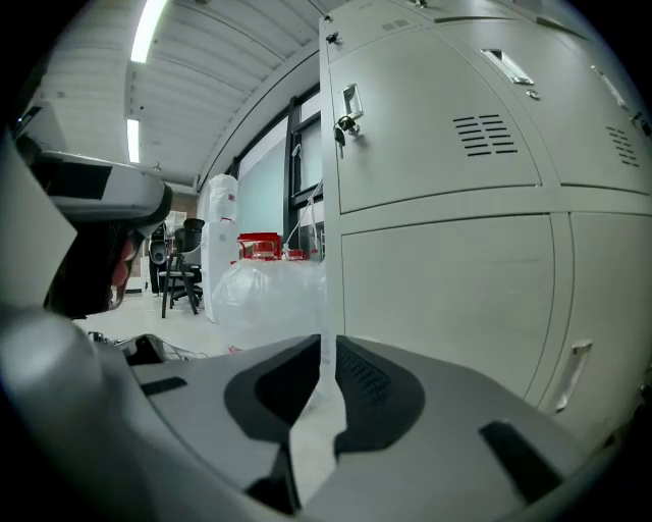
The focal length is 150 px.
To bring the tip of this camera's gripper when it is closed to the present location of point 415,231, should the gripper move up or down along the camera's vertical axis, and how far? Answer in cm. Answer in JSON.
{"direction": "up", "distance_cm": 8.5}

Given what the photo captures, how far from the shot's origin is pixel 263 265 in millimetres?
383

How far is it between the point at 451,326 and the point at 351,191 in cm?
21.2

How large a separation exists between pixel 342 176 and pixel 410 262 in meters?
0.157

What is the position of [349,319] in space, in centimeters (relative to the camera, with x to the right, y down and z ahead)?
(2.9, 8.5, 21.1)

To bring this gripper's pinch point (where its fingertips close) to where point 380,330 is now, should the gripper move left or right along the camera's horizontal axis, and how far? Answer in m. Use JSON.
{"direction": "right", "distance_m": 0.073}

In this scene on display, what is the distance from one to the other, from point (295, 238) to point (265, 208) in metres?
0.723

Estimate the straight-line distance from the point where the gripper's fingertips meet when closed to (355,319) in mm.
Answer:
112

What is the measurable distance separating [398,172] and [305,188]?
1.344 metres

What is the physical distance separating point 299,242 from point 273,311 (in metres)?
1.140

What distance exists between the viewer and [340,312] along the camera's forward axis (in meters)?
0.220

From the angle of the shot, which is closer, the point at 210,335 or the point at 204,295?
the point at 210,335

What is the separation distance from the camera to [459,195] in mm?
129

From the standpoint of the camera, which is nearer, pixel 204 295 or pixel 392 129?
pixel 392 129

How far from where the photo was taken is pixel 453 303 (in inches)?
5.32

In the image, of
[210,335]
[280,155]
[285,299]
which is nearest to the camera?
[285,299]

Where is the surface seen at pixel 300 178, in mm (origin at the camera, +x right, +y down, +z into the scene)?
(-285, -784, 1375)

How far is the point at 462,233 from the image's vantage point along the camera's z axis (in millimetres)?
131

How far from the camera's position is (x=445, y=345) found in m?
0.137

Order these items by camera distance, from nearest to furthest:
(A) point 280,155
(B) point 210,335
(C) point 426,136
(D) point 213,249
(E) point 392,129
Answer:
(C) point 426,136 < (E) point 392,129 < (B) point 210,335 < (D) point 213,249 < (A) point 280,155

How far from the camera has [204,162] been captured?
8.728 feet

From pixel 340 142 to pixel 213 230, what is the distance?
133.9 centimetres

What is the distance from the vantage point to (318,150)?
1247 mm

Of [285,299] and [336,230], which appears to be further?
[285,299]

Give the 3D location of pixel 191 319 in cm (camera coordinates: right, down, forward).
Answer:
(-129.0, 55.6, 109.4)

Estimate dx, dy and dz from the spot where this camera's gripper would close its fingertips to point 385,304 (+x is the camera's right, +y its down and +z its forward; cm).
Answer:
(7.7, 0.2, 7.5)

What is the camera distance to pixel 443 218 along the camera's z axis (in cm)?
14.2
